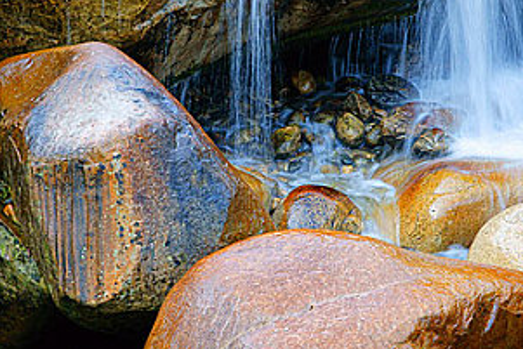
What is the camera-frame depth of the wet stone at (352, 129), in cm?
650.0
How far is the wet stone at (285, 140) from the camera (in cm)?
636.3
